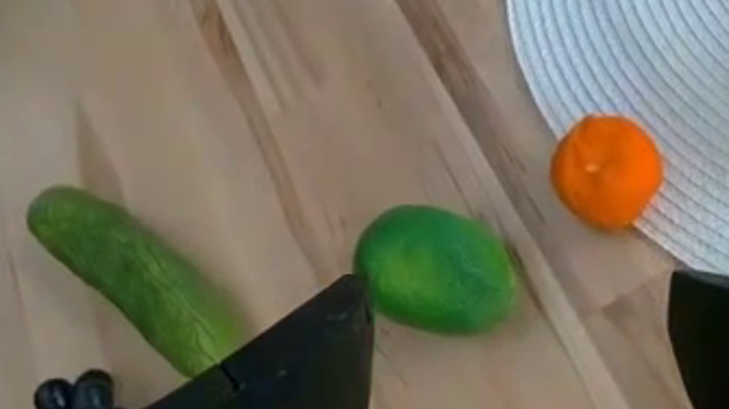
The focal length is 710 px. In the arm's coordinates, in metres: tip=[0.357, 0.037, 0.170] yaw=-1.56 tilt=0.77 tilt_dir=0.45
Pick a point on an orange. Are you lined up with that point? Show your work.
Orange: at (603, 172)
Going straight down, the gripper lands at: (668, 369)
Error right in the picture ~ -0.013 m
Error up in the picture ~ 0.069 m
Picture right, in the arm's axes = (cos(yaw), sin(yaw)) = (cos(-1.56), sin(-1.56)) = (0.011, -1.000)
Picture up, in the arm's axes = (-sin(yaw), cos(yaw)) = (1.000, 0.011)
Move = error right * picture right + error up * picture up = -0.013 * (0.011, -1.000) + 0.069 * (1.000, 0.011) = (0.069, 0.014) m
New position = tip + move = (0.357, 0.037) + (0.069, 0.014) = (0.426, 0.051) m
Length of the move = sqrt(0.069**2 + 0.014**2) = 0.070 m
Lined up (within 0.02 m)? 0.070 >= 0.02, so no
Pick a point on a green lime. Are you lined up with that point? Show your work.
Green lime: at (436, 270)
Going straight down, the gripper lands at: (668, 369)
Error right in the picture ~ -0.075 m
Error up in the picture ~ 0.035 m
Picture right, in the arm's axes = (cos(yaw), sin(yaw)) = (cos(-1.56), sin(-1.56)) = (0.011, -1.000)
Picture up, in the arm's axes = (-sin(yaw), cos(yaw)) = (1.000, 0.011)
Move = error right * picture right + error up * picture up = -0.075 * (0.011, -1.000) + 0.035 * (1.000, 0.011) = (0.034, 0.075) m
New position = tip + move = (0.357, 0.037) + (0.034, 0.075) = (0.391, 0.112) m
Length of the move = sqrt(0.034**2 + 0.075**2) = 0.082 m
Lined up (within 0.02 m)? 0.082 >= 0.02, so no
